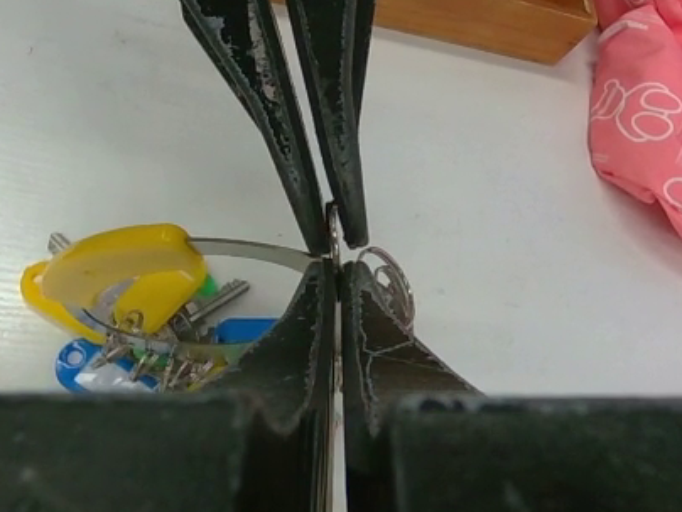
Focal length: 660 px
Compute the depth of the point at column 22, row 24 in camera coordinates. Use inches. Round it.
12
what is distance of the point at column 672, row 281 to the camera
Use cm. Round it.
41
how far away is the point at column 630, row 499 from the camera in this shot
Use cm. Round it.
3
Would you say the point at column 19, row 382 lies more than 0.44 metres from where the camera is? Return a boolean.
false
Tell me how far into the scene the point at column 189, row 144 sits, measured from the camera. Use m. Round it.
0.32
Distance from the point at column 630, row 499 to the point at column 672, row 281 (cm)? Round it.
43
